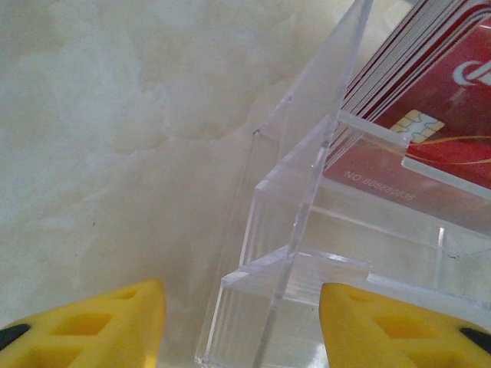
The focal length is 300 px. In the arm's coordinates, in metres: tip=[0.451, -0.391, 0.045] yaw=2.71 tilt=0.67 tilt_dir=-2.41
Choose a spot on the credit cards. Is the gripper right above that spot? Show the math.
Credit cards: pixel (453, 99)
Spot straight below the gripper: (224, 284)
Error right in the image: about 0.034 m
Error up in the image: about 0.050 m
Image right, in the arm's axes = (cos(yaw), sin(yaw)) = (cos(2.71), sin(2.71)) = (-0.908, 0.418)
Image up, in the arm's axes = (-sin(yaw), cos(yaw)) = (-0.418, -0.908)
Move = error right * image right + error up * image up = 0.034 * (-0.908, 0.418) + 0.050 * (-0.418, -0.908) = (-0.052, -0.031) m
Target = tip + move = (0.451, -0.391) + (-0.052, -0.031) = (0.399, -0.422) m
Distance to move = sqrt((-0.052)^2 + (-0.031)^2) = 0.061 m
Lined up (within 0.02 m)? 0.061 >= 0.02, so no
